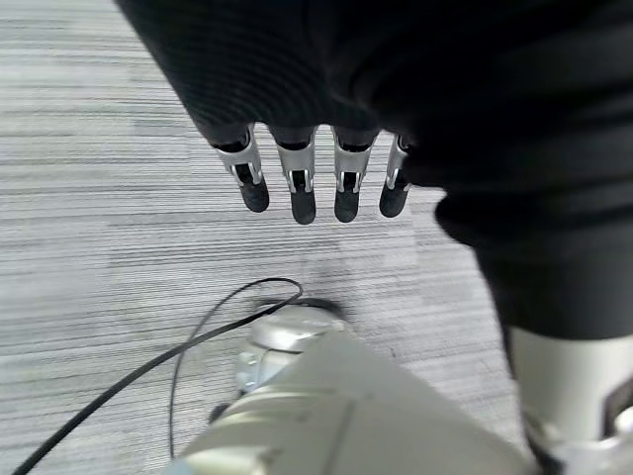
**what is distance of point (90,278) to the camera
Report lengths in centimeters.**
56.2cm.

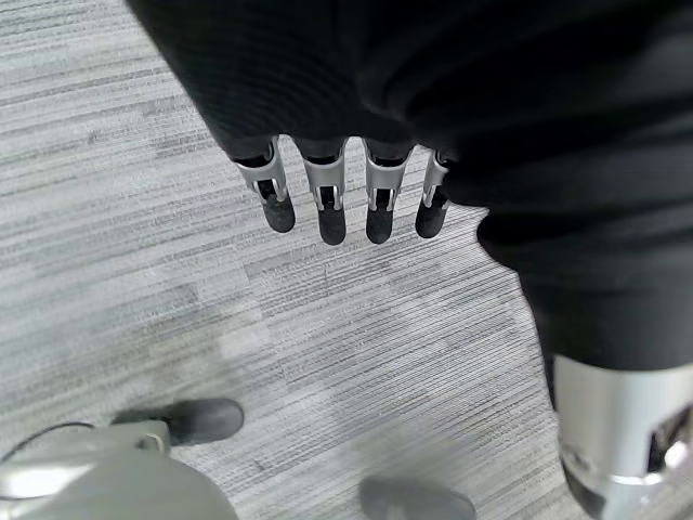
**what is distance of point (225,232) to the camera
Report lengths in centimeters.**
53.7cm.

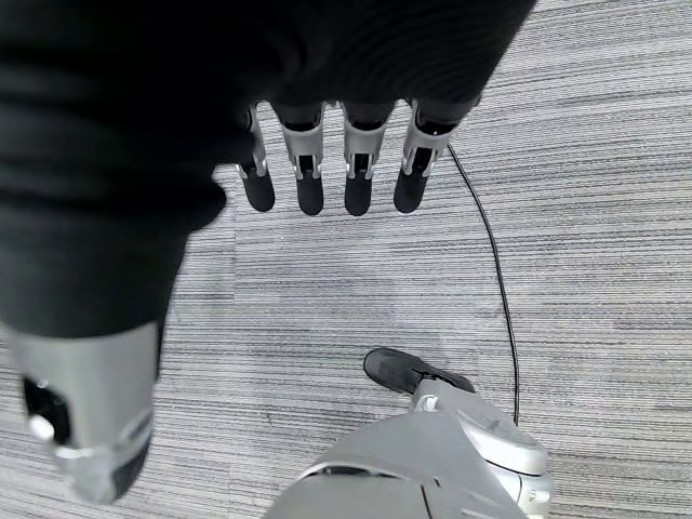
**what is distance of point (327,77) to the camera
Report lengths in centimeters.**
7.4cm.

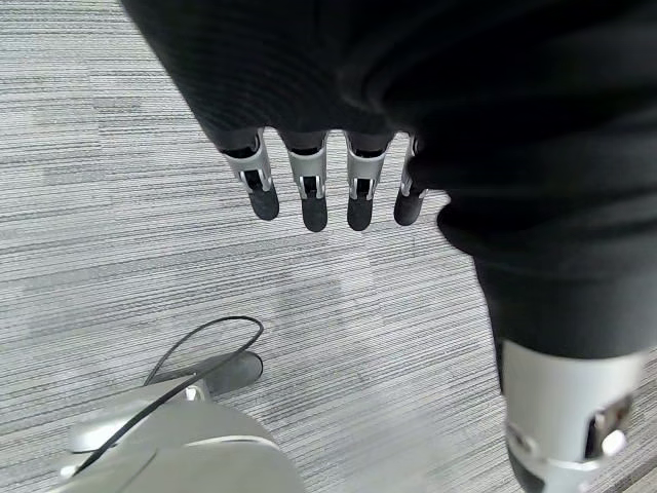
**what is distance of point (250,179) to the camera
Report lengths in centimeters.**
14.2cm.

